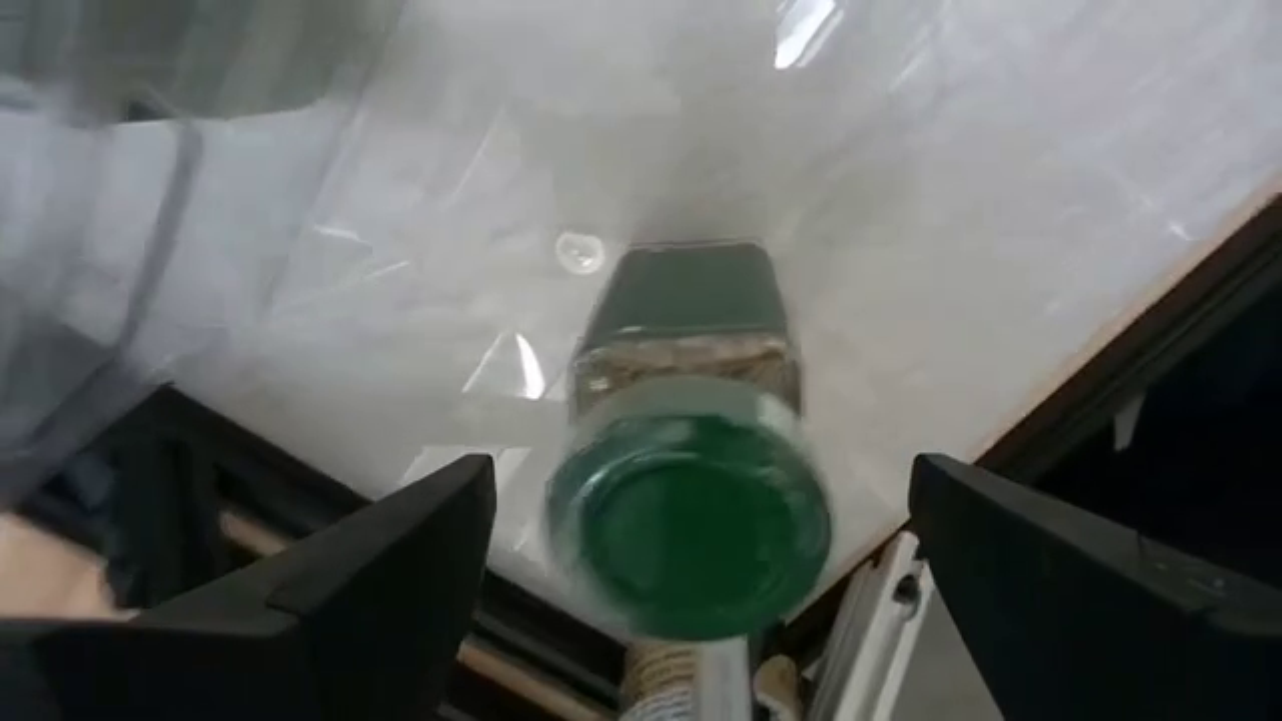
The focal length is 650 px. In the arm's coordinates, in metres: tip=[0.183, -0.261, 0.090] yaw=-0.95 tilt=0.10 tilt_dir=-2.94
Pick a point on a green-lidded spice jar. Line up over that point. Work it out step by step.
Green-lidded spice jar: at (690, 509)
Spot straight below the gripper: (706, 480)
Error right in the image ≈ -0.003 m
Error up in the image ≈ 0.004 m
Image right, in the arm's axes = (cos(yaw), sin(yaw)) = (cos(-0.95), sin(-0.95)) = (0.582, -0.813)
Image up, in the arm's axes = (-sin(yaw), cos(yaw)) = (0.813, 0.582)
Move = error right * image right + error up * image up = -0.003 * (0.582, -0.813) + 0.004 * (0.813, 0.582) = (0.002, 0.005) m
Goal = tip + move = (0.183, -0.261) + (0.002, 0.005) = (0.185, -0.256) m
Distance to move = sqrt(0.002^2 + 0.005^2) = 0.005 m
Already lined up (within 0.02 m)? 0.005 < 0.02, so yes
